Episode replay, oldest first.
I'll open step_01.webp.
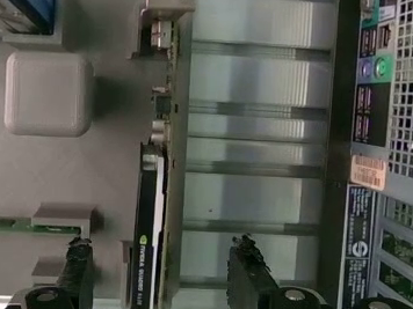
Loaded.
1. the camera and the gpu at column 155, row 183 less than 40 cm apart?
Yes.
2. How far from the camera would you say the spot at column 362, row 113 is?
Approximately 29.5 cm.
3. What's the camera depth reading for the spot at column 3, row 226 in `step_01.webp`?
Approximately 26.9 cm.
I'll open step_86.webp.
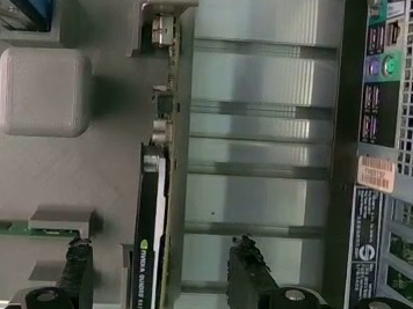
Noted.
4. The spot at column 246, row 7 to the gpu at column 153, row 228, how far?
Approximately 15.8 cm.
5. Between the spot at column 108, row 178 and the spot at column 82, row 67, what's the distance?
Approximately 15.2 cm.
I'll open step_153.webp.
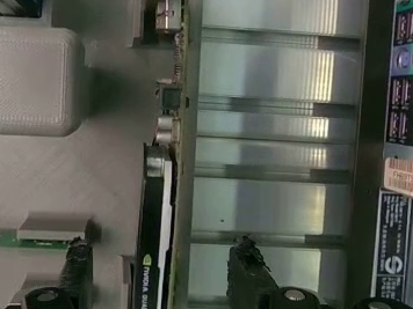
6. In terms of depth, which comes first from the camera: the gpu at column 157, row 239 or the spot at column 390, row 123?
The gpu at column 157, row 239.
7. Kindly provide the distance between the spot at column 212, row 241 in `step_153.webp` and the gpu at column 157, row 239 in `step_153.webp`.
Approximately 9.2 cm.
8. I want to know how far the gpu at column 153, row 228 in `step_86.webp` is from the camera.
Approximately 21.8 cm.
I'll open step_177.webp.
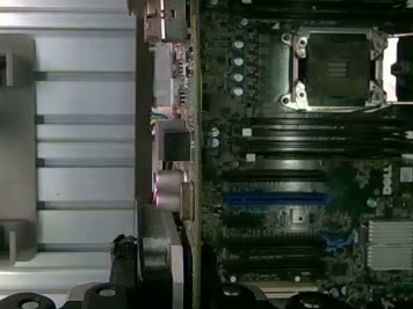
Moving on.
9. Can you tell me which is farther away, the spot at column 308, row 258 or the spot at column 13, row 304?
The spot at column 308, row 258.
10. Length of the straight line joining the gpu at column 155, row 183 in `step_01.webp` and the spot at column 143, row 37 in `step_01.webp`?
Approximately 8.7 cm.
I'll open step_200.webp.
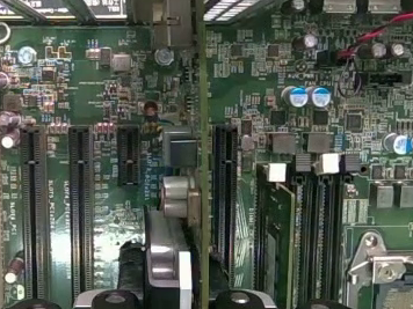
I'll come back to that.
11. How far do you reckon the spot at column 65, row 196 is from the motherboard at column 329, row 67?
Approximately 12.6 cm.
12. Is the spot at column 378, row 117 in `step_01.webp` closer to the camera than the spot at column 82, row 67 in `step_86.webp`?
No.
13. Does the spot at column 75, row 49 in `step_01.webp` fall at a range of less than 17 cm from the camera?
No.
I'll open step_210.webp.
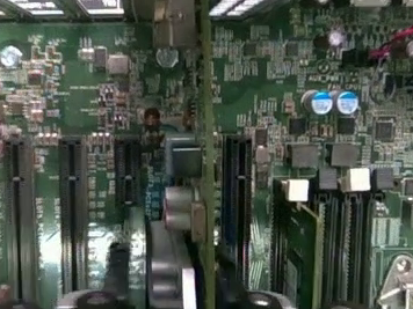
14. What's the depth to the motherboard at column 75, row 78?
Approximately 16.4 cm.
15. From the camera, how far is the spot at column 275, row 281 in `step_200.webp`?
Approximately 19.3 cm.
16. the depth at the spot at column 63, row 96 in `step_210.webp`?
Approximately 16.4 cm.
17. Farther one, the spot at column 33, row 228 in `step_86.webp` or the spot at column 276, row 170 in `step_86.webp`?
The spot at column 276, row 170 in `step_86.webp`.
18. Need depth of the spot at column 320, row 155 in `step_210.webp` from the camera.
Approximately 18.3 cm.
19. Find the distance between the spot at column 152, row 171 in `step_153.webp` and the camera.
Approximately 18.9 cm.
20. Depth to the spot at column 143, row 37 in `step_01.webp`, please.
Approximately 25.5 cm.
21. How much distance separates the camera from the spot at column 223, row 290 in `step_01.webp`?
Approximately 32.1 cm.
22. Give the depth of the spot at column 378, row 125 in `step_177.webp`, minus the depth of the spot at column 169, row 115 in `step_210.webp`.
26.0 cm.
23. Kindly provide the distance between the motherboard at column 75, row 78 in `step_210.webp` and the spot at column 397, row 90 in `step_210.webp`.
Approximately 12.1 cm.
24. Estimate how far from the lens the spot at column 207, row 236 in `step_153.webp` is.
Approximately 27.7 cm.
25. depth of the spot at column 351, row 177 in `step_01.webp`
Approximately 30.6 cm.
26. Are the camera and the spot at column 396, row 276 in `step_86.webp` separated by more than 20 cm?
Yes.
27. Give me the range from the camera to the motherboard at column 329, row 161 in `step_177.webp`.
Approximately 42.9 cm.
